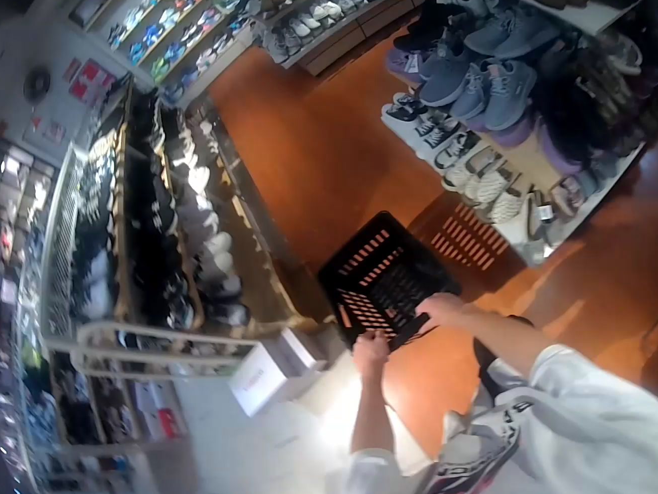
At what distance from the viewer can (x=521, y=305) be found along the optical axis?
1126 mm

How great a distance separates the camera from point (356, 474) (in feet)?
1.258

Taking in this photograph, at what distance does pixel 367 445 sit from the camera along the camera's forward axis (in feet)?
1.425

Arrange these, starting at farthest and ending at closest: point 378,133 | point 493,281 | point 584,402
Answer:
point 378,133 → point 493,281 → point 584,402

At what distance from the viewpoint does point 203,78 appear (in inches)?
103.70

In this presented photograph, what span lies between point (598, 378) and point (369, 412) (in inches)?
14.90

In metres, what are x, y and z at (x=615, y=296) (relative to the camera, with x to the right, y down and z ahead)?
(1.233, 0.226, 0.888)

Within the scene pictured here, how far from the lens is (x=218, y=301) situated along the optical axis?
4.015 ft

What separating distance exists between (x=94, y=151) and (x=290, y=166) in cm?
117.4

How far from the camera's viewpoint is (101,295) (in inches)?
29.34

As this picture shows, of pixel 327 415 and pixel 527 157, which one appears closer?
pixel 527 157

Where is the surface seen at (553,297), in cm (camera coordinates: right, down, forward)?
(95.4, 22.2, 105.2)

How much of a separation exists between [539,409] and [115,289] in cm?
103.8

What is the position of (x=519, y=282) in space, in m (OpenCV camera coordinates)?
(0.832, 0.161, 1.160)

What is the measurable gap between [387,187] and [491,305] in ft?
2.448

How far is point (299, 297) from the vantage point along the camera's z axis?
1589mm

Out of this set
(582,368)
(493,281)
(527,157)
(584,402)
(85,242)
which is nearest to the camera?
(584,402)

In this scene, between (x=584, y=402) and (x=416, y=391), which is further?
(x=416, y=391)

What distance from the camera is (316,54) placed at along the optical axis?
1.827 metres

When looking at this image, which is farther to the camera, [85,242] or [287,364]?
[287,364]

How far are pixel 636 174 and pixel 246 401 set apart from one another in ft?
6.948

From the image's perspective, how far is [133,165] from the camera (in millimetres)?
1445

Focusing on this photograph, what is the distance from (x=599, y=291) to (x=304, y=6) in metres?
2.352
